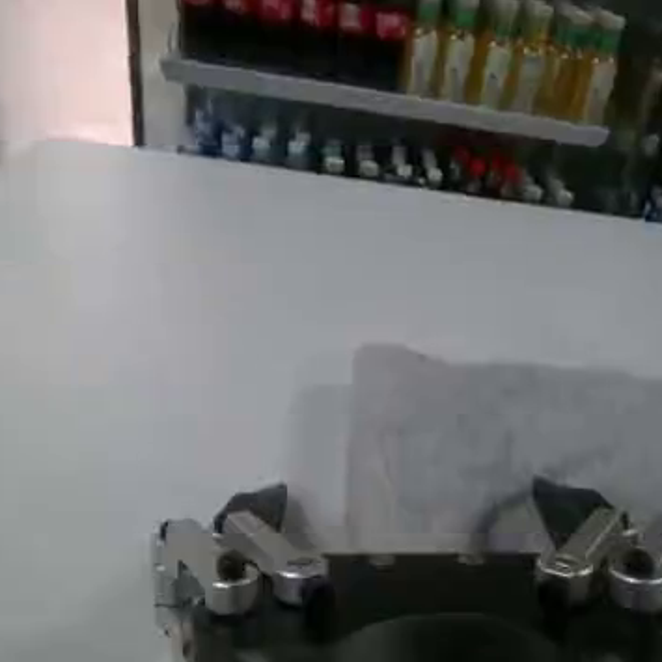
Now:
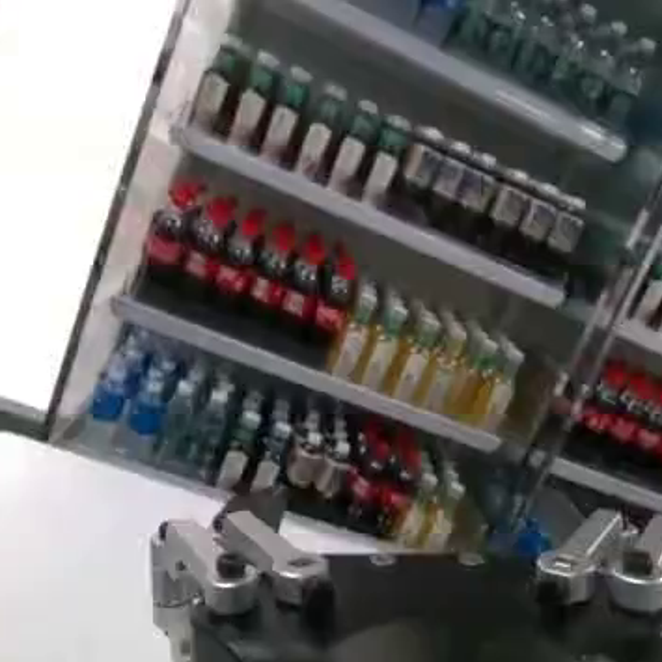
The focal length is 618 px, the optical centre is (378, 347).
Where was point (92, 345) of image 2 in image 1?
[160, 124]
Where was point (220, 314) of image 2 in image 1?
[276, 51]
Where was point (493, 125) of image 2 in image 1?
out of view
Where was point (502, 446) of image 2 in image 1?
[611, 137]
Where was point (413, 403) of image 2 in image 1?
[502, 107]
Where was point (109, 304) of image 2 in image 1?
[160, 70]
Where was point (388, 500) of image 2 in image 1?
hidden
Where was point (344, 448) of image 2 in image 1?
[435, 175]
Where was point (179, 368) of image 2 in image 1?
[251, 131]
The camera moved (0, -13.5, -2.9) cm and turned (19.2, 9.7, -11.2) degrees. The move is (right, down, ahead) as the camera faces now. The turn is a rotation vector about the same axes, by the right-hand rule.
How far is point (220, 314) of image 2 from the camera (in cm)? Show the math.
Same point in image 1: (276, 51)
Lens distortion: small
Without the rotation = (276, 51) rotated by (-19.2, -9.7, 11.2) degrees = (217, 249)
Parallax in y = 249 − 314 = -65 px
Pixels from centre = 249 − 347 = -98 px
Depth = (focal length × move down − pixels from centre × move ahead) / parallax = (618 × (-13.5) − (-98) × (-2.9)) / (-65) = (-8343 − 284.2) / (-65) = -8627.2 / (-65) = 132.7 cm
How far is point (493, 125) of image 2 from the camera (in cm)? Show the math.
Same point in image 1: out of view, so can't triangulate
Depth by eye ≈ 145.9 cm
